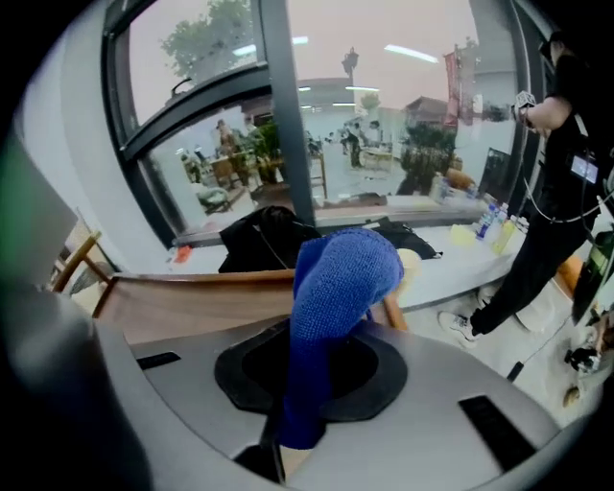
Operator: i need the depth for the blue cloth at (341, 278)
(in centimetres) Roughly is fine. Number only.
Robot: 7
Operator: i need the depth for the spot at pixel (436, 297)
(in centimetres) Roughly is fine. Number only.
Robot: 63
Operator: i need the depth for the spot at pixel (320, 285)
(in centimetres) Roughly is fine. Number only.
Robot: 7
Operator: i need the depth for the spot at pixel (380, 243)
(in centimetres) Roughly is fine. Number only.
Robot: 8
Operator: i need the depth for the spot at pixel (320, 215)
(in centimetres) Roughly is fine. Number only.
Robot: 67
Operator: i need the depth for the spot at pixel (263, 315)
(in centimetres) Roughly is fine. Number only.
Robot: 15
